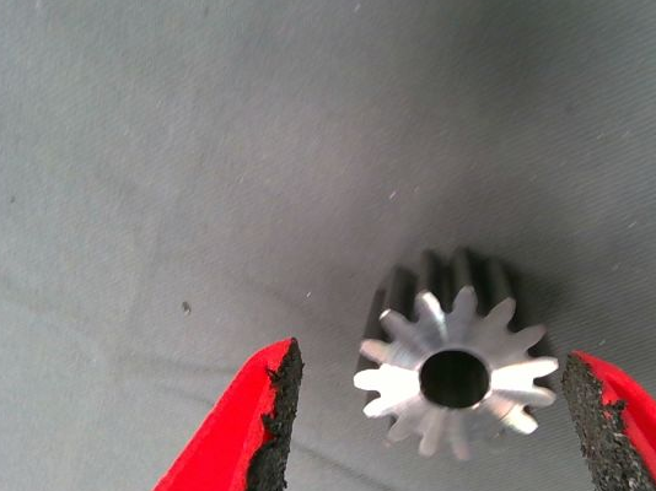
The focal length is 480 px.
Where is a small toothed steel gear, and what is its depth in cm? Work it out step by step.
Pixel: (452, 375)
Opposite edges: (393, 282), (497, 432)
Size in pixels = √((497 - 393)² + (432 - 282)²) = 183 px
Physical size ≈ 3.9 cm
Depth = focal length × physical size / size in pixels = 480 × 3.9 / 183 = 10.2 cm
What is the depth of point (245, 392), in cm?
7.5
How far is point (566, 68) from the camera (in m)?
0.100
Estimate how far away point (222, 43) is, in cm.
10.3
